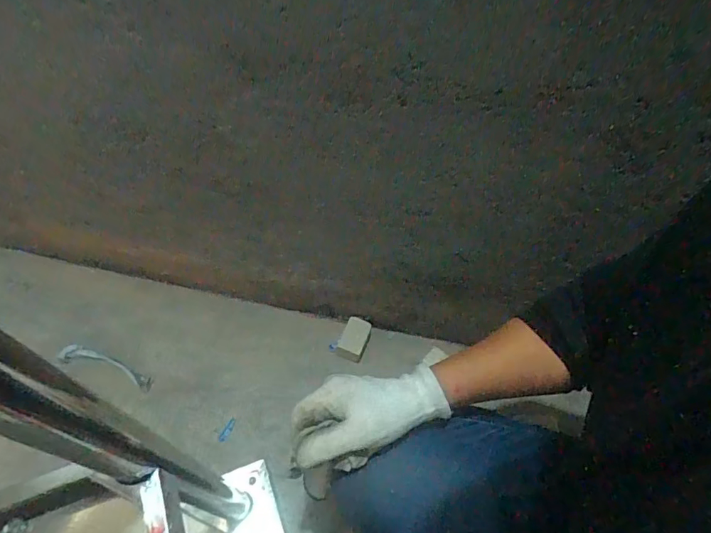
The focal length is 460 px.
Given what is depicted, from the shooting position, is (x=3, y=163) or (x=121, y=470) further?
(x=3, y=163)

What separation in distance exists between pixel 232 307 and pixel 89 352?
0.247 metres

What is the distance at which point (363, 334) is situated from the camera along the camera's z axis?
2.660 feet

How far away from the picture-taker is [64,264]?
2.943 feet

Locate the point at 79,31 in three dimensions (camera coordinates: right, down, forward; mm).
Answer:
(-275, -234, 458)

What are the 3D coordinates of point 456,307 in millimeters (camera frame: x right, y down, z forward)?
(161, 65, 728)

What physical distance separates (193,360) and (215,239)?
23.7cm

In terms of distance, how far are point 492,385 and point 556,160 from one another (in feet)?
0.792

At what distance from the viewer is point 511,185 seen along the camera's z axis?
0.510 meters

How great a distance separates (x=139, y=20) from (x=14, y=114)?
0.336 metres

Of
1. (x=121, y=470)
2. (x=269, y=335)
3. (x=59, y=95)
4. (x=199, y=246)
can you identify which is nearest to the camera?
(x=121, y=470)

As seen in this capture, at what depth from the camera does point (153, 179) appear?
0.627 m

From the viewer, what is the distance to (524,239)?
0.578 metres

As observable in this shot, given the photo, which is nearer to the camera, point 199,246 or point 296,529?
point 296,529

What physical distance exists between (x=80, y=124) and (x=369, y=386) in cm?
48.8

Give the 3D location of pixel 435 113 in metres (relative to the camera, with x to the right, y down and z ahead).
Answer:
(0.074, -0.142, 0.427)

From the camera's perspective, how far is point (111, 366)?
2.558ft

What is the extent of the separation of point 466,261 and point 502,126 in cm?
23.0

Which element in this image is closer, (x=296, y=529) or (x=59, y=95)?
(x=59, y=95)

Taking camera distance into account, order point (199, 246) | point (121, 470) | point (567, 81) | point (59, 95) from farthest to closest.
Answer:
point (199, 246)
point (59, 95)
point (567, 81)
point (121, 470)

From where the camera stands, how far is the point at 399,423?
385 millimetres

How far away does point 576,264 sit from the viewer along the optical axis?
23.29 inches

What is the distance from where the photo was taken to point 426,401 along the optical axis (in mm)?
395
